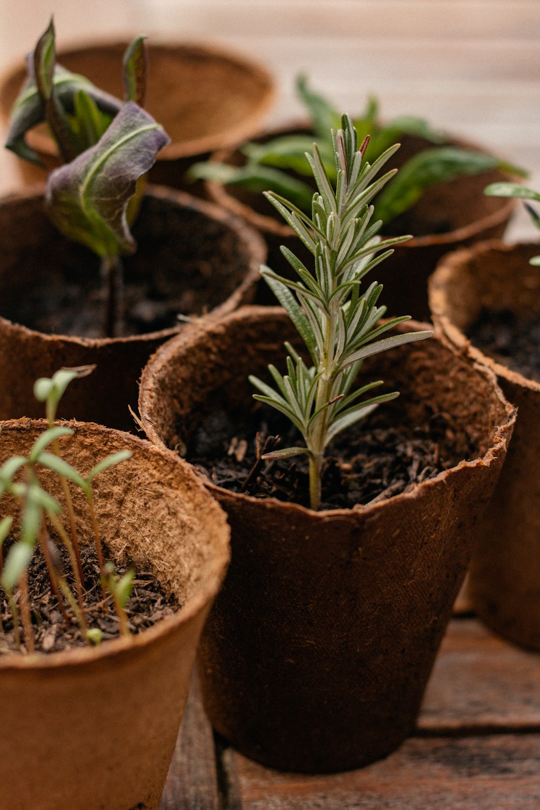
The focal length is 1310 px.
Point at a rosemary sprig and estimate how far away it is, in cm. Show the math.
Pixel: (333, 303)
Opposite edges: (311, 504), (350, 118)
Size in the image = √((350 − 311)² + (504 − 118)²) = 388 px
Physical size ≈ 8.2 cm
Distance from the camera = focal length × physical size / size in the image = 1310 × 8.2 / 388 = 27.7 cm
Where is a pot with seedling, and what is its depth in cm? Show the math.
Pixel: (309, 490)
Opposite edges: (324, 767), (343, 121)
Size in the image = √((343 − 324)² + (767 − 121)²) = 646 px
Physical size ≈ 14.4 cm
Distance from the camera = focal length × physical size / size in the image = 1310 × 14.4 / 646 = 29.2 cm
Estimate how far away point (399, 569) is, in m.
0.28
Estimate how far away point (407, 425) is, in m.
0.33
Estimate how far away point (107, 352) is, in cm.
30.9
